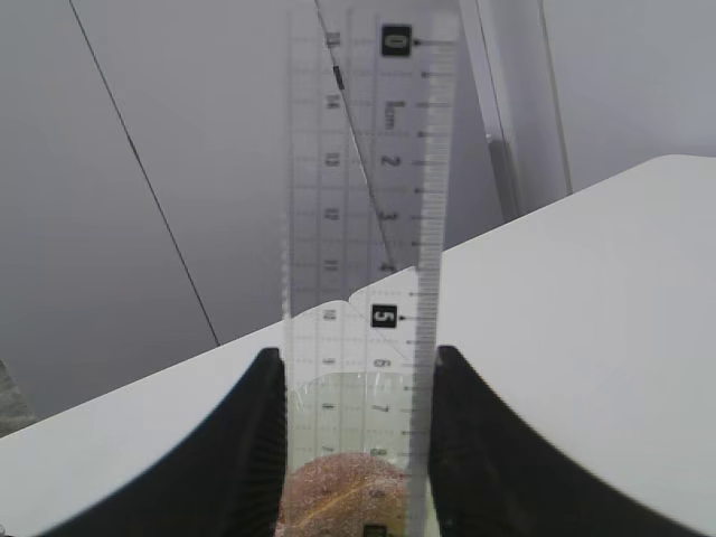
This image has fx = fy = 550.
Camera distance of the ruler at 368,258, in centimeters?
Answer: 10.6 cm
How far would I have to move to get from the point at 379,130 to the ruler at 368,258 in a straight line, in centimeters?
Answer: 2.4 cm
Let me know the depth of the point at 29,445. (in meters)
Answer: 0.647 m
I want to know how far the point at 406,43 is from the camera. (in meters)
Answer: 0.098 m
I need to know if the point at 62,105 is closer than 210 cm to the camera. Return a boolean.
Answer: true
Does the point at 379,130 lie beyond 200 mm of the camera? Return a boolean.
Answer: false
